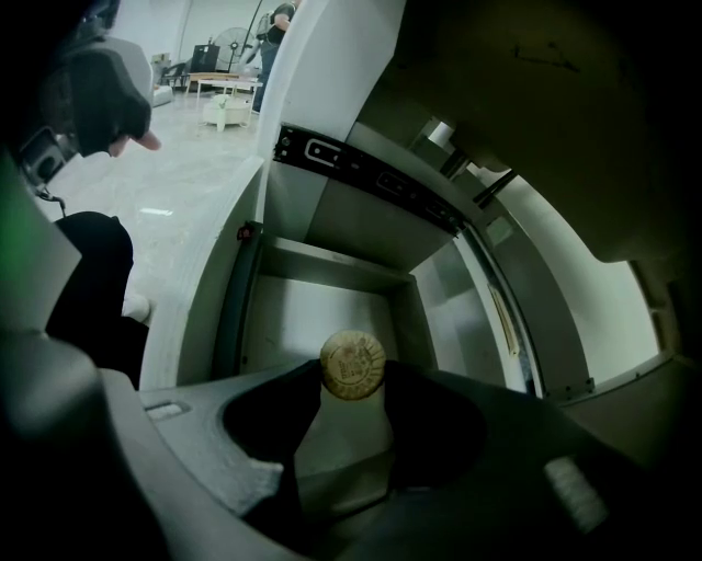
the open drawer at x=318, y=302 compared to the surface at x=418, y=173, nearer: The surface at x=418, y=173.
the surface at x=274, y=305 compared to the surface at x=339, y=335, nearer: The surface at x=339, y=335.
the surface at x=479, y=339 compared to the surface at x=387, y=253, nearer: The surface at x=387, y=253.
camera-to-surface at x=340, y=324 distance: 0.205 m.
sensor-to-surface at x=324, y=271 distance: 0.198 m.
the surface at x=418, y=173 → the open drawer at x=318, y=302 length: 0.179 m.
